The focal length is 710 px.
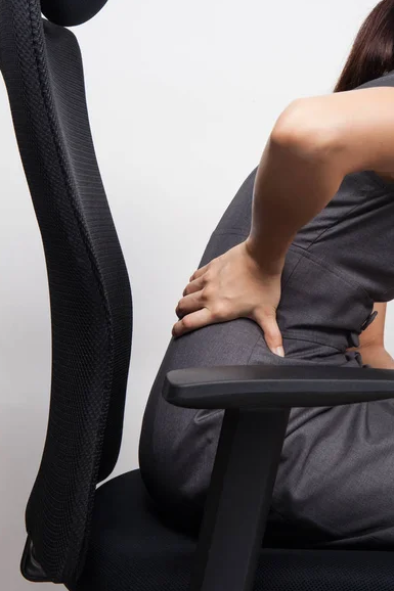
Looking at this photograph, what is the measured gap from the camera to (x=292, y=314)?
28.9 inches

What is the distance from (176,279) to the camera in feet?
5.25

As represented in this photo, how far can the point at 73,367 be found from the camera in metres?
0.59

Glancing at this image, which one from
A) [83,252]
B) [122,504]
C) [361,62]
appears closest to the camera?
[83,252]

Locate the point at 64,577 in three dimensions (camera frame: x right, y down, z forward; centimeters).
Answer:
(-11, 24, 59)

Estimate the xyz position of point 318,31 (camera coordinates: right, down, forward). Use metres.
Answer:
(0.28, -0.62, 1.65)

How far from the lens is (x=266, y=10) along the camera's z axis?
63.8 inches

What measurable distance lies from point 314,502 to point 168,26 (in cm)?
125

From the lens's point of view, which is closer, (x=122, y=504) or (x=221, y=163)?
(x=122, y=504)

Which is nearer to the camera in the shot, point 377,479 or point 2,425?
point 377,479

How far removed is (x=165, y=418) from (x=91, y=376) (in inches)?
5.3

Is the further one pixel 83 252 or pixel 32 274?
pixel 32 274

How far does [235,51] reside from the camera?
5.29 feet

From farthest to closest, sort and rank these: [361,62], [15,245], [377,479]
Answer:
[15,245] > [361,62] > [377,479]

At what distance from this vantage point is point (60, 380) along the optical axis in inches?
24.6

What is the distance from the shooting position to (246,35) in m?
1.62

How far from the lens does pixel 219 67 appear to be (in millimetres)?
1600

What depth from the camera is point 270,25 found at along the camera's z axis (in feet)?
5.33

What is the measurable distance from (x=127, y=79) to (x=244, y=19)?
0.30m

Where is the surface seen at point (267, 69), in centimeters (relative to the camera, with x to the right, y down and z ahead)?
(16, -52, 162)

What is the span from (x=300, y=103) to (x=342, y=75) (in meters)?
0.37

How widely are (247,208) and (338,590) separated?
16.0 inches

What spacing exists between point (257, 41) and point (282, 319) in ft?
3.55
